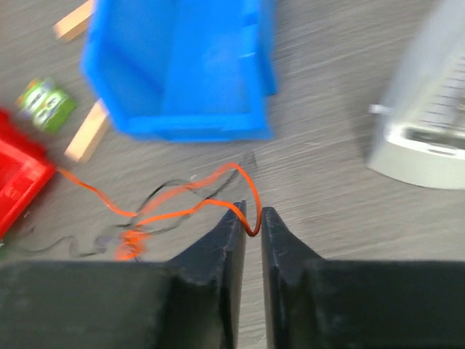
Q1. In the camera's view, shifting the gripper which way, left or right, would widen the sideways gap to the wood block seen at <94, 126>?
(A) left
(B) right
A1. B

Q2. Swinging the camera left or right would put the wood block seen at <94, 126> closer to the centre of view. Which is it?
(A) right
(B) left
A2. B

